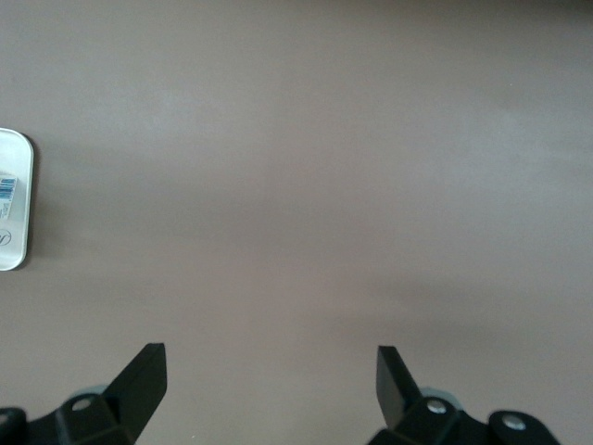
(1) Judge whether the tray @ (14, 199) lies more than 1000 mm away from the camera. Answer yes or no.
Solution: no
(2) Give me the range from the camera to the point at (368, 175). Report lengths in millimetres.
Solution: Along the camera's viewing axis, the point at (368, 175) is 565 mm out.
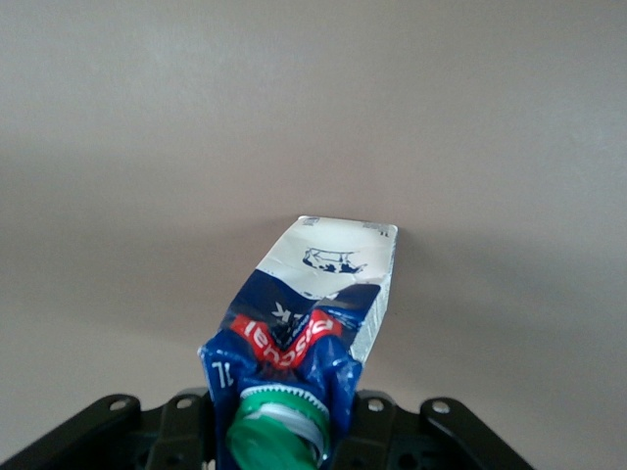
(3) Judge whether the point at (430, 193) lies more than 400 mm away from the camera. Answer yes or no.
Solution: no
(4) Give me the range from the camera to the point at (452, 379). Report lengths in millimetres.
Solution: Along the camera's viewing axis, the point at (452, 379) is 322 mm out.
